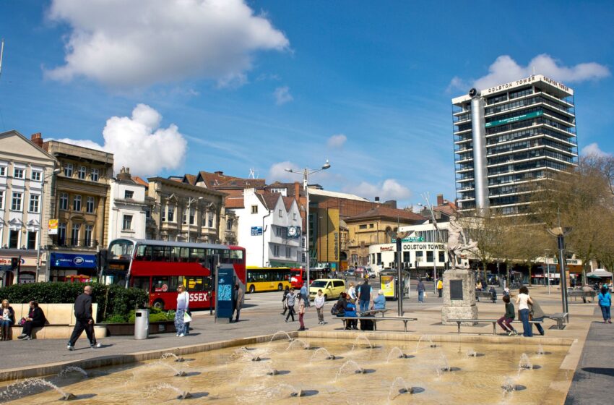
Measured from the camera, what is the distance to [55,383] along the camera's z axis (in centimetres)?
1030

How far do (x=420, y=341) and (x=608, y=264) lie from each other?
52855 mm

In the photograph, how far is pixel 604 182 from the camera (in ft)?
188

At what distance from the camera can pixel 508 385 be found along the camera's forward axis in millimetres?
9781

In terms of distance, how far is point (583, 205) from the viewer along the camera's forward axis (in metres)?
58.3

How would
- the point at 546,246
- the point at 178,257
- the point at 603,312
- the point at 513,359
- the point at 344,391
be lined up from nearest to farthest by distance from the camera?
the point at 344,391 → the point at 513,359 → the point at 603,312 → the point at 178,257 → the point at 546,246

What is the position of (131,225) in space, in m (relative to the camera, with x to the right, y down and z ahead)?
(-18.01, 2.33, 55.66)

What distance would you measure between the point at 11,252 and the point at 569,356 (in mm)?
46019

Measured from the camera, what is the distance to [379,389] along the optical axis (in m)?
9.67

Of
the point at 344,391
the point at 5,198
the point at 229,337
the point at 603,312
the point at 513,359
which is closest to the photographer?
the point at 344,391

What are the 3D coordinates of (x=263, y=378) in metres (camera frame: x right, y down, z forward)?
(-0.87, 3.50, 10.80)

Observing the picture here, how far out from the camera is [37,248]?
4791 centimetres

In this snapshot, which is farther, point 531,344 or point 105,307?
point 105,307

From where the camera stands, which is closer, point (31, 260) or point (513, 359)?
point (513, 359)

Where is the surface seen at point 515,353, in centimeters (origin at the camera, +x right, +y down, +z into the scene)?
(541, 391, 1412)

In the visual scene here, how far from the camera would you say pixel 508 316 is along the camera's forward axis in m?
16.5

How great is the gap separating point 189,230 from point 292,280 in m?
14.1

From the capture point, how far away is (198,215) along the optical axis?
66.4 metres

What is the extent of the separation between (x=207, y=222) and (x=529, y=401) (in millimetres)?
61531

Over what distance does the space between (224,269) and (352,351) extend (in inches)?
383

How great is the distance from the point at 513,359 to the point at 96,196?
47928 millimetres

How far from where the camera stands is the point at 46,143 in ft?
169
